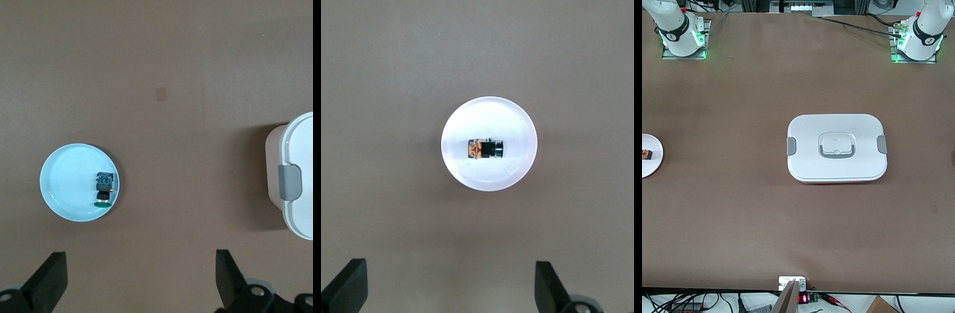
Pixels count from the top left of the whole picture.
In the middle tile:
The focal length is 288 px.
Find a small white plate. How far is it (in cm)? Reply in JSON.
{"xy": [489, 175], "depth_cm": 58.6}
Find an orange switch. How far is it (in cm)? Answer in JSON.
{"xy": [485, 148], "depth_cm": 54.5}
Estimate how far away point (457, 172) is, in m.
0.574
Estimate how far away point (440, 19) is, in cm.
51.4
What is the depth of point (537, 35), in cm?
52.3
